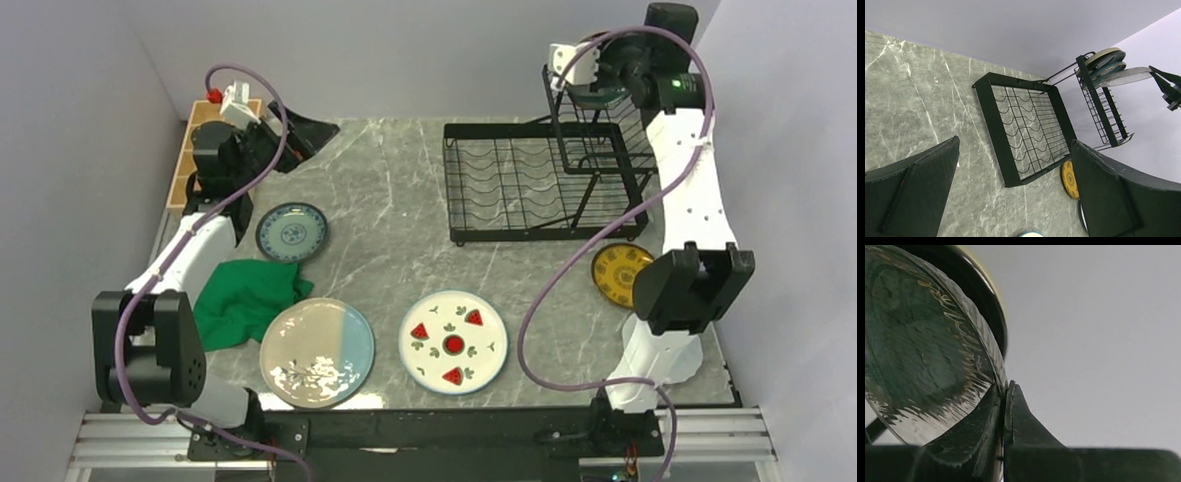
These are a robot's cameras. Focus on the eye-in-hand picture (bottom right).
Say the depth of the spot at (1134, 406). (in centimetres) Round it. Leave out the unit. 38
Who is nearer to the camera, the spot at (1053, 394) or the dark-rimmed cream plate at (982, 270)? dark-rimmed cream plate at (982, 270)
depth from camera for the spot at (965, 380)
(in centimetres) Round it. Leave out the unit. 17
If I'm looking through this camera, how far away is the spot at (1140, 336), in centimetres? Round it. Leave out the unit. 33
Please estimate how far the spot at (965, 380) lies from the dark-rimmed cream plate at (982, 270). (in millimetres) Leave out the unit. 84
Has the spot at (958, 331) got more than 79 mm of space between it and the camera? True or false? true
